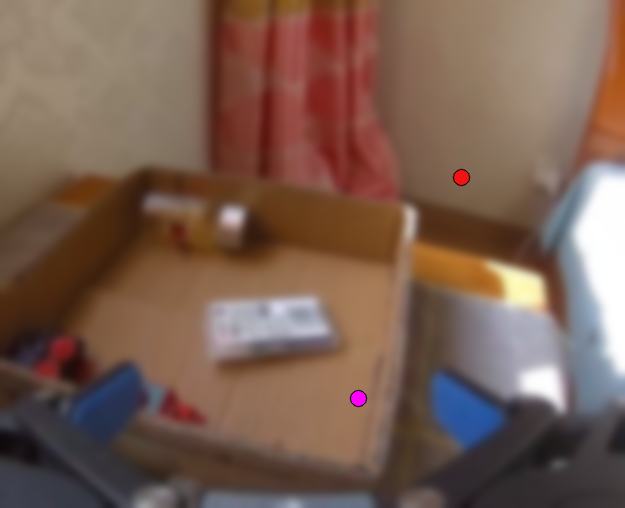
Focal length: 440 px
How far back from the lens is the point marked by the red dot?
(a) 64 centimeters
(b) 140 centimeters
(b)
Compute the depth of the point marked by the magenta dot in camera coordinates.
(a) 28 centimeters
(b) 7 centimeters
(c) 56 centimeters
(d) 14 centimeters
(a)
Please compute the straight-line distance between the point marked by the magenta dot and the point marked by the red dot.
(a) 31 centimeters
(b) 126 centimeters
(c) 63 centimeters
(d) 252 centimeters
(b)
